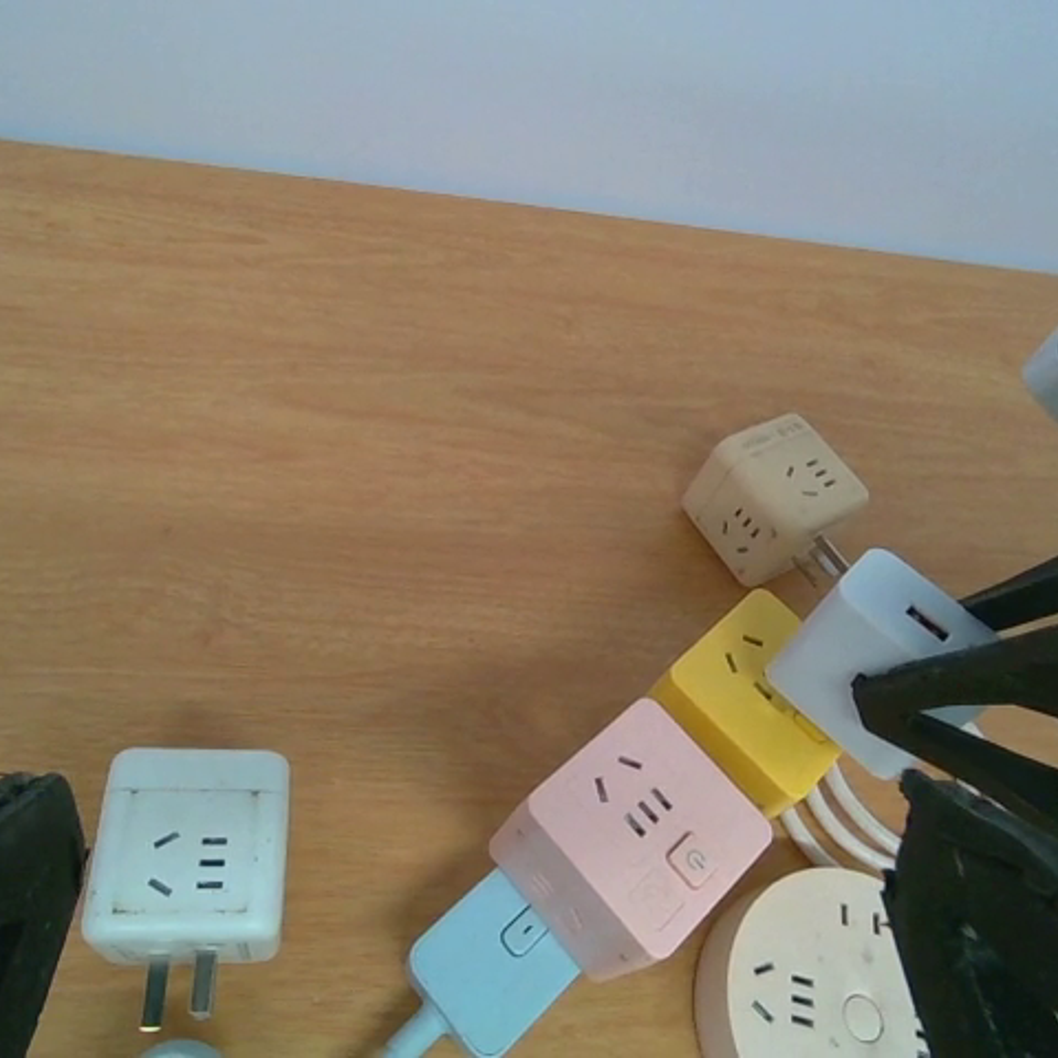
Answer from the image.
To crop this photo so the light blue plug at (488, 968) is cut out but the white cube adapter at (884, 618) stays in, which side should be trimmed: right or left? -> left
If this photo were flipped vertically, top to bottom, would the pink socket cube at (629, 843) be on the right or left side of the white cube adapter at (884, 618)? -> left
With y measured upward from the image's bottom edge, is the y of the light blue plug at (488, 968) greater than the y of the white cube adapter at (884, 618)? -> no
